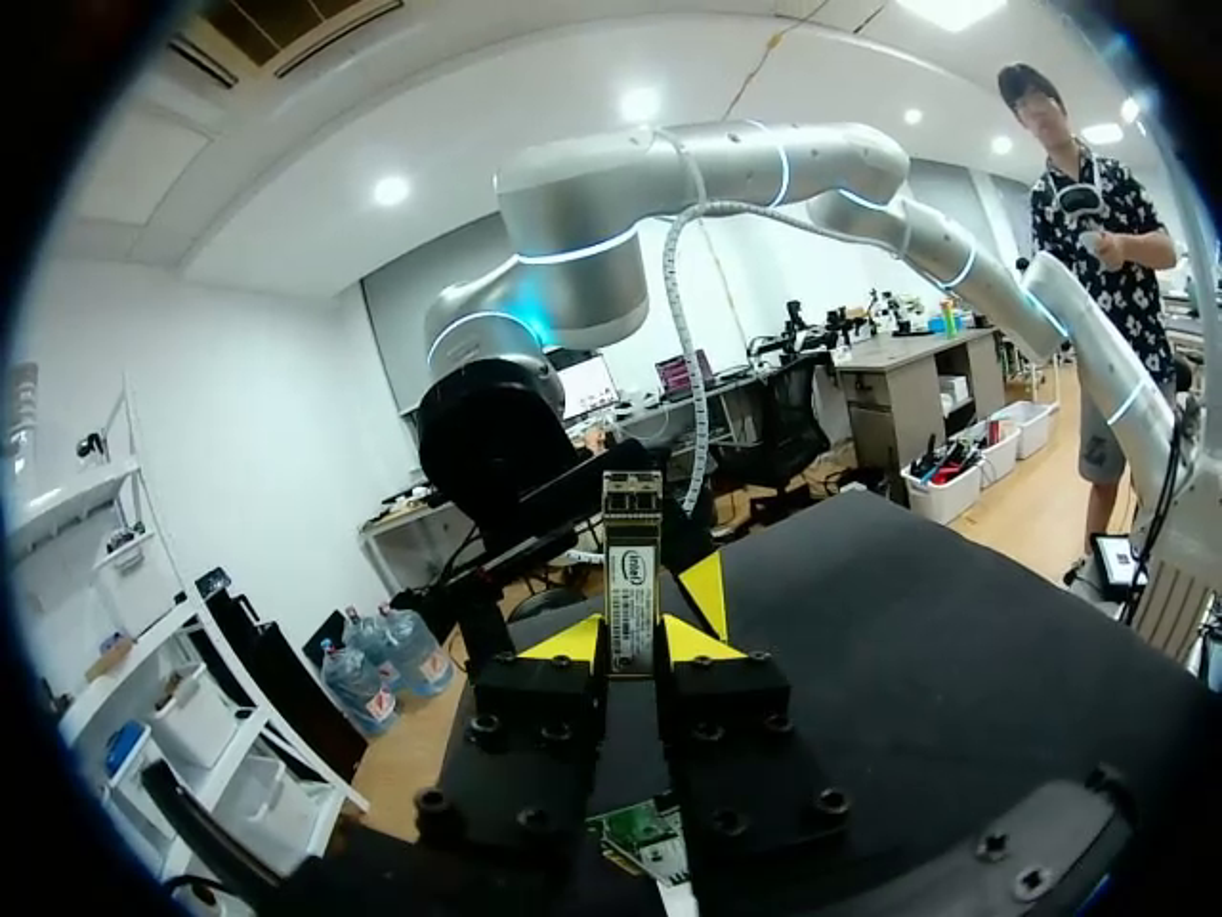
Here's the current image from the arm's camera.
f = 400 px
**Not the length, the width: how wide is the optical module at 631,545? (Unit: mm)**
14 mm

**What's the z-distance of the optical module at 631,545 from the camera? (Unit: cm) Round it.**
Estimated at 11 cm.

